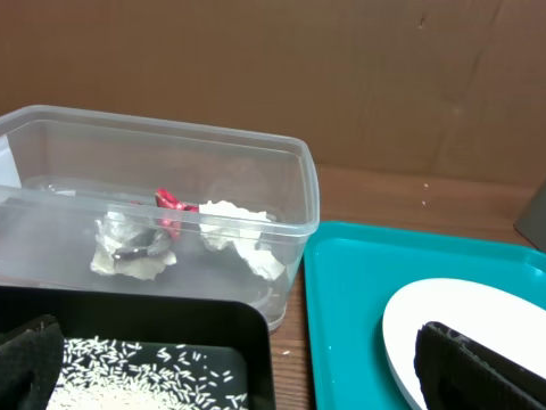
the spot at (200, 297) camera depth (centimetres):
28.7
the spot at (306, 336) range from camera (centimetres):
30.8
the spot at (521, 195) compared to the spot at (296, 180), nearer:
spot at (296, 180)
